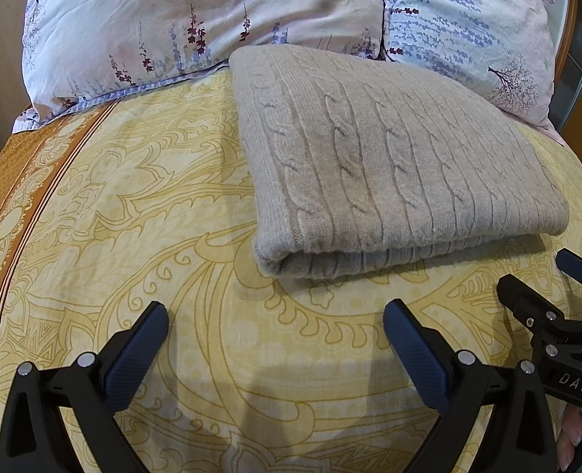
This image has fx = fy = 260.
[INFO] camera-to-surface at (194, 30) distance: 196 mm
[INFO] lens-to-surface at (400, 69) distance: 172 mm
[INFO] nearest to cam (the surface at (361, 422)|the surface at (344, 129)): the surface at (361, 422)
